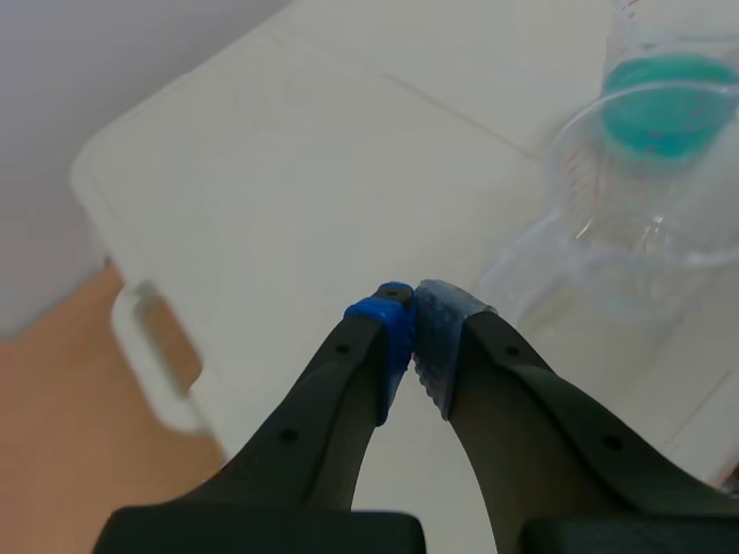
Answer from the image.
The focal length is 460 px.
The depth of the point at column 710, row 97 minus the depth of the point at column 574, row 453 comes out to 203 mm.
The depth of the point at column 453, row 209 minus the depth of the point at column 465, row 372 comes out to 199 mm.
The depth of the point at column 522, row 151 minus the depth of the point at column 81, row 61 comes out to -203 mm.
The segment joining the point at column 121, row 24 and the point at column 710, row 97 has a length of 590 mm.
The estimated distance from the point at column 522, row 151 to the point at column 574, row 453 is 287 mm.
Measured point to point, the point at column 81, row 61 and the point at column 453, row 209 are 493 mm apart.
